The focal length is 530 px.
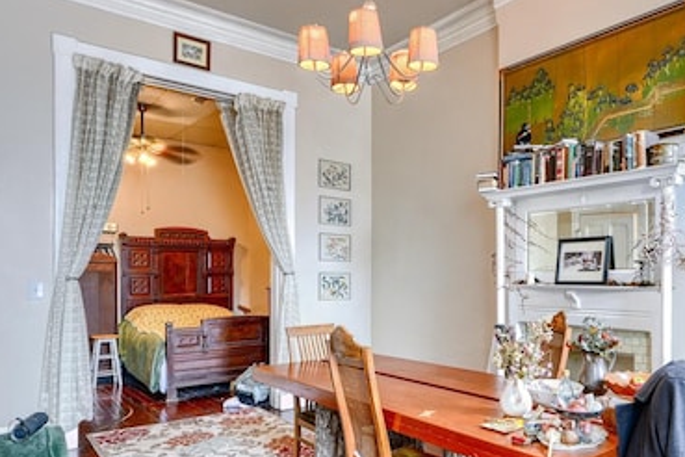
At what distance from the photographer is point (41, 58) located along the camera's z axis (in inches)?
177

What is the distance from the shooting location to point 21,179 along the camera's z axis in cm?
434

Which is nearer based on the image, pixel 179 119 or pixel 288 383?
pixel 288 383

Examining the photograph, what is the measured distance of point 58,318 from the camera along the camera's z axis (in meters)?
4.33

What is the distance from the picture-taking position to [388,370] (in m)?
3.08

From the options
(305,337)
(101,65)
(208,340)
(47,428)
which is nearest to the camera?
(47,428)

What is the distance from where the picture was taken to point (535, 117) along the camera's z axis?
12.6 ft

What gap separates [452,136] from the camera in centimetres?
482

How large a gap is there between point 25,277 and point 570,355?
395 centimetres

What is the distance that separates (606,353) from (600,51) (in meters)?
2.22

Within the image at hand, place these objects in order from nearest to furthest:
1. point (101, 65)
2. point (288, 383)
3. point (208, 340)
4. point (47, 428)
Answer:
point (47, 428)
point (288, 383)
point (101, 65)
point (208, 340)

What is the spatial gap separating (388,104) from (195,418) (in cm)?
359

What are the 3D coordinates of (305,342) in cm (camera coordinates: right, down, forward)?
(-24, 82, 379)

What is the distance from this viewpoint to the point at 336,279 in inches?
221

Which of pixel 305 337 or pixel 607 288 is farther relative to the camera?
pixel 305 337

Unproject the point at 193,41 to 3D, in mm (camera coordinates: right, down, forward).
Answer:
(-1232, -1600, 5081)

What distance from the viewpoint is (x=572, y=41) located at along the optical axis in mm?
3581

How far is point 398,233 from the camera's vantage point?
214 inches

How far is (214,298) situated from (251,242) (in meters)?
1.11

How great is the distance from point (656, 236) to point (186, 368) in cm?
467

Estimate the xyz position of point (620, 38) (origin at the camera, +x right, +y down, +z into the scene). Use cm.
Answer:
(181, -123, 327)

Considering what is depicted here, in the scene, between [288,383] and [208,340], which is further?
[208,340]

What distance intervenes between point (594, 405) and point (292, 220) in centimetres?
391
